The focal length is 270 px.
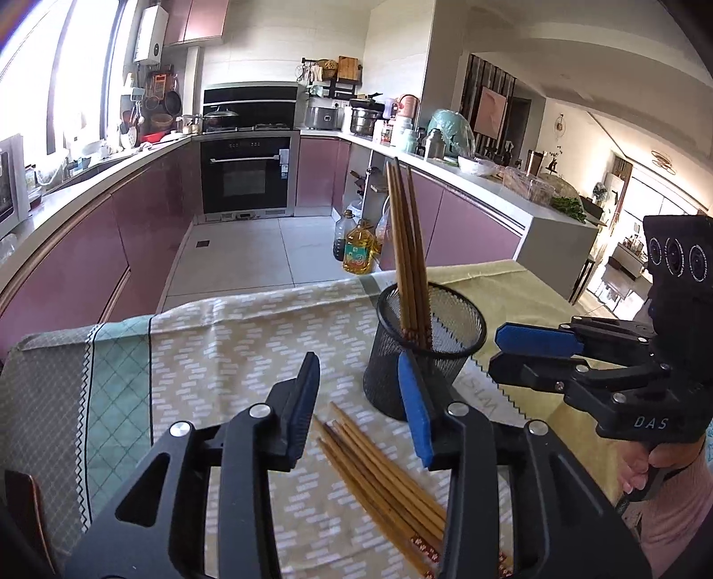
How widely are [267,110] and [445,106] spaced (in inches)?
61.56

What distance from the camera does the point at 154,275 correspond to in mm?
1112

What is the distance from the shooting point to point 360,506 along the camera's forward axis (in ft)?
0.512

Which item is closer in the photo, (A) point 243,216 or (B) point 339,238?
(B) point 339,238

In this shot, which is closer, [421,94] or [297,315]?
[297,315]

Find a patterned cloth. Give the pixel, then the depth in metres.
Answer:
[223, 348], 0.250 metres

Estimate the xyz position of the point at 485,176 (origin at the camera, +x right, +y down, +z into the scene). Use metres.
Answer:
(0.536, -0.473, 1.004)

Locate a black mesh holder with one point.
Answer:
(426, 352)

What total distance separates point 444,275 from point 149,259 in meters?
1.307

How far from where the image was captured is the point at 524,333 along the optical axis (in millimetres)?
145

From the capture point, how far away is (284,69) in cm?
193.3

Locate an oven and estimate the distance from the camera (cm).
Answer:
[245, 174], 199.1 cm

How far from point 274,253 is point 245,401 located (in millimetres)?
1730

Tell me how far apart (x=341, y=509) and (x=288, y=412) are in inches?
5.67

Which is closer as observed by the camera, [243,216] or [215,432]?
[215,432]

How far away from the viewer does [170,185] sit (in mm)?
1354

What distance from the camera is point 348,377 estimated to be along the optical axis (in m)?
0.257

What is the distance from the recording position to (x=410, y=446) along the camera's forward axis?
203 mm

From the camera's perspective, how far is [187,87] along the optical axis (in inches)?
64.27

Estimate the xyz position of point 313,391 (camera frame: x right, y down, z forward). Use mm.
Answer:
(-17, 39, 99)
